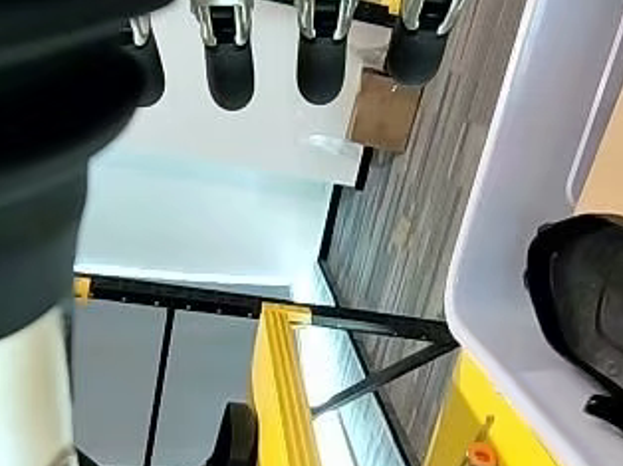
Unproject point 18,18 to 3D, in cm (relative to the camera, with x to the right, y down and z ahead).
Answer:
(-2.4, -1.8, 5.0)

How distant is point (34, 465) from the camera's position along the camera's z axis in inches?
2.99

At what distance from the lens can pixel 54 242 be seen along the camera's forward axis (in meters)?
0.064

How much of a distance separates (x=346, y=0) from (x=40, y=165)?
0.120 m

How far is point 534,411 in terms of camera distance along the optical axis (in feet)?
1.340

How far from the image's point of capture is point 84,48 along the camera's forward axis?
2.31 inches

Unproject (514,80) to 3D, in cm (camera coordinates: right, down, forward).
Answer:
(14.8, -11.2, 46.0)

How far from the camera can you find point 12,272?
2.43 inches

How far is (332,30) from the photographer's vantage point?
0.175 m

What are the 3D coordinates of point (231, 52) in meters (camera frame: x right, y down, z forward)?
(-0.023, -0.052, 0.176)

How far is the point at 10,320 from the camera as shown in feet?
0.213

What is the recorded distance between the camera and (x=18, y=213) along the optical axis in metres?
0.059

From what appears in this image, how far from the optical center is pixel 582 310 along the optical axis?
435mm
